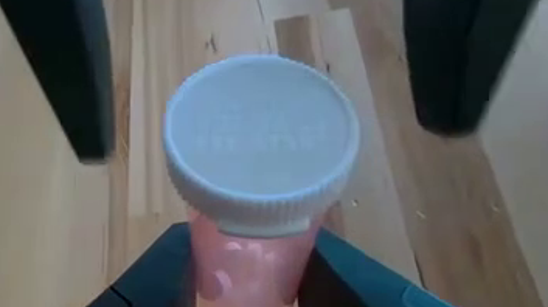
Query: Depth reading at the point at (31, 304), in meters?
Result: 0.227m
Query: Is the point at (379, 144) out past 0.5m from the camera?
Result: No
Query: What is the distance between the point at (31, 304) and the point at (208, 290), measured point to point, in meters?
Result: 0.176m
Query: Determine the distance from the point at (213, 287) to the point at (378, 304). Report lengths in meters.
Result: 0.031m
